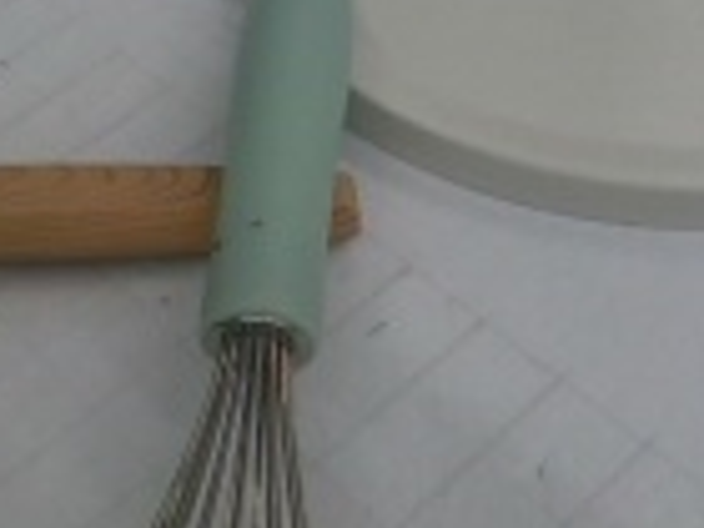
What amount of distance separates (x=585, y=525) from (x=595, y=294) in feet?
0.170

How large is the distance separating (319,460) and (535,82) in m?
0.101

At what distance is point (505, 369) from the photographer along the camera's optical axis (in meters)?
0.226

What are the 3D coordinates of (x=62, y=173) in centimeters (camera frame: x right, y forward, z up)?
(-6.1, 22.6, 1.9)

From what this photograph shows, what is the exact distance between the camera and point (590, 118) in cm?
25.3

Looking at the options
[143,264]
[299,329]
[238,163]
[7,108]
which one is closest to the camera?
[299,329]

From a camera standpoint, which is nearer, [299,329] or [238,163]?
[299,329]

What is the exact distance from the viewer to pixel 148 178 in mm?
229

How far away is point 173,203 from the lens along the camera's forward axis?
0.227 meters

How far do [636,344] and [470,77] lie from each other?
0.233ft

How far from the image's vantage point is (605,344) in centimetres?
23.1

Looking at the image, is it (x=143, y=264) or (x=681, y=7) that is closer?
(x=143, y=264)

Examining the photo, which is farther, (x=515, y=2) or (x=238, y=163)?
(x=515, y=2)

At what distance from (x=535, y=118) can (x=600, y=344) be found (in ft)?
0.174

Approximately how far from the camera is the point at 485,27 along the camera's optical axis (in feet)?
0.888

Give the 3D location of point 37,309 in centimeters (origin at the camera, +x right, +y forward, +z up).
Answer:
(-6.8, 23.0, -1.0)

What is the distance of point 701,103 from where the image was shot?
0.256 m

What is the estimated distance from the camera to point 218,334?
0.629ft

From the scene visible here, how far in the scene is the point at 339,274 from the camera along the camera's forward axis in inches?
9.40

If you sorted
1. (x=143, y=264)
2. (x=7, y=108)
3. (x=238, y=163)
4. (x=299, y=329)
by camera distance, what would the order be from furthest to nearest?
(x=7, y=108), (x=143, y=264), (x=238, y=163), (x=299, y=329)

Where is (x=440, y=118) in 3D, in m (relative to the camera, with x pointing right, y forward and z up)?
(0.018, 0.253, 0.032)

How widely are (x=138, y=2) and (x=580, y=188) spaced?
125 mm

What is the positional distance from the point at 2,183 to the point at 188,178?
0.129ft
